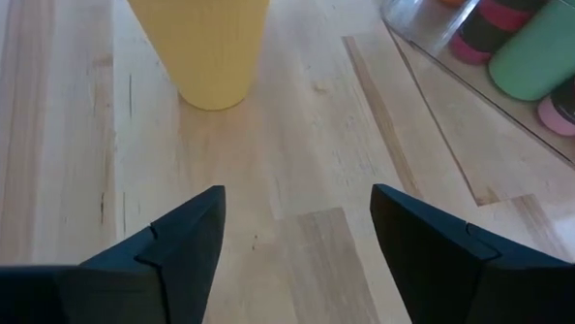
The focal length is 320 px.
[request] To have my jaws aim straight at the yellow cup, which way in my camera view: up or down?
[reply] up
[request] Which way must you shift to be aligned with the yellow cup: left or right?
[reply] left
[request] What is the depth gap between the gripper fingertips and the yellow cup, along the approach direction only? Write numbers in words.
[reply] fifty millimetres
